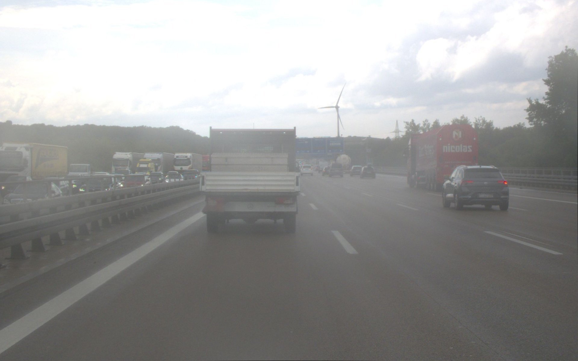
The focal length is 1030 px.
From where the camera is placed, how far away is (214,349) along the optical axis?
28.2ft

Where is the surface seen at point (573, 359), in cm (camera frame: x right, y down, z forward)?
(228, 144, 822)

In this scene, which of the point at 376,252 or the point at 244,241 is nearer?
the point at 376,252

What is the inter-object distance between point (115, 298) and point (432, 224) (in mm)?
15962

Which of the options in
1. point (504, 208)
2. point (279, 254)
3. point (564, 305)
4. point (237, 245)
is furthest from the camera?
point (504, 208)

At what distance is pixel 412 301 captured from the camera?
11.8m

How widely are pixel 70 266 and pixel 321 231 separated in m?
9.58

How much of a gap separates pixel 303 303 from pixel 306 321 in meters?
1.42

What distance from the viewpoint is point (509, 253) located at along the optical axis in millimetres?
17868

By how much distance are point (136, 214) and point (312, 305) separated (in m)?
16.3

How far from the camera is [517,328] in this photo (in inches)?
385

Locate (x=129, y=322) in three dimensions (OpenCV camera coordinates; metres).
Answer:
(-1.53, 1.41, 10.04)

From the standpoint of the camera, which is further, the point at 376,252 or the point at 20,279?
the point at 376,252

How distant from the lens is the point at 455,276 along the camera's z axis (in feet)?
46.5

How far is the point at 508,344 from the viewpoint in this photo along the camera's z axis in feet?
29.4

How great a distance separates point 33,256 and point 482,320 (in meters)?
7.87

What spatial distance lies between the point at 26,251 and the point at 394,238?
8.70 m

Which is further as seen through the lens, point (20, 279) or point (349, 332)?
point (20, 279)

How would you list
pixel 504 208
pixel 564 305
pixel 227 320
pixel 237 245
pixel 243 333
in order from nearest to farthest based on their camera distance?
pixel 243 333 < pixel 227 320 < pixel 564 305 < pixel 237 245 < pixel 504 208

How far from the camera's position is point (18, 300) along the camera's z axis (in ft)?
37.9

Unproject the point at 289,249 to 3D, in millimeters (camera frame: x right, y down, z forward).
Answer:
(37, 1366, 19536)

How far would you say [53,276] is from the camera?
44.7 ft

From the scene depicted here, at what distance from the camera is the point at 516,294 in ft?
40.1
